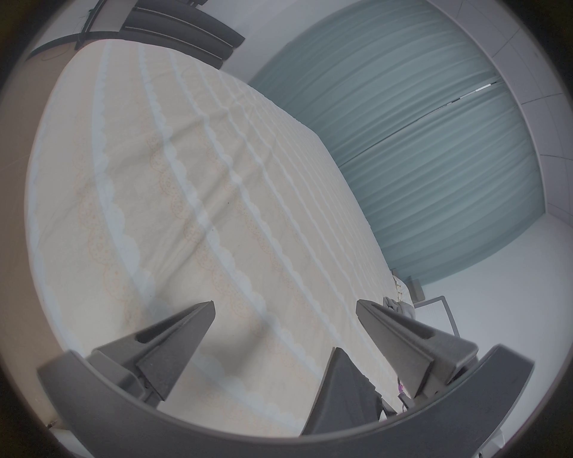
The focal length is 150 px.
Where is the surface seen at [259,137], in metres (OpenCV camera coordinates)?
(-0.058, -0.202, 0.309)

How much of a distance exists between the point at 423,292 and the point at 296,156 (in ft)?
6.485

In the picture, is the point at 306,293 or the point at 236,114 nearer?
the point at 306,293

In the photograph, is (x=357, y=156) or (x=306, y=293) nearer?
(x=306, y=293)

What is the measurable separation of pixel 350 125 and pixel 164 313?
1.748 m

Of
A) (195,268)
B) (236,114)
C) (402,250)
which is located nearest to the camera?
(195,268)

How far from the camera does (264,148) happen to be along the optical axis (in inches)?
11.83

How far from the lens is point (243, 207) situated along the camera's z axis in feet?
0.633

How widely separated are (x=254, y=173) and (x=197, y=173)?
0.331 feet

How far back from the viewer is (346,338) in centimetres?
24.5

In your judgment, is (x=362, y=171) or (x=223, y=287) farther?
(x=362, y=171)

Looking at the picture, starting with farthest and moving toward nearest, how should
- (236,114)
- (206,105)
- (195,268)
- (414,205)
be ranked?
(414,205), (236,114), (206,105), (195,268)

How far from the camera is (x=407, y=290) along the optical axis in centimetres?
110.3

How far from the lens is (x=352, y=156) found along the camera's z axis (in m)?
1.361

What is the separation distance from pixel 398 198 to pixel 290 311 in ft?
5.272

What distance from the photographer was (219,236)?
0.151 metres

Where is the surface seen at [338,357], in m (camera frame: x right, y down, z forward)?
(0.082, 0.199, 0.192)

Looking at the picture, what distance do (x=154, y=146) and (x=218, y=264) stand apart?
0.472 ft

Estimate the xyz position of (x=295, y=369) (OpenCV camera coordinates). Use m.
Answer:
(0.011, 0.165, 0.143)

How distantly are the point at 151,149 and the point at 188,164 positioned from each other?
45mm

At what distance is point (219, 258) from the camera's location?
0.140m

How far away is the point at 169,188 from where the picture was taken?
124 mm

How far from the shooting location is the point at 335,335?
0.225 m
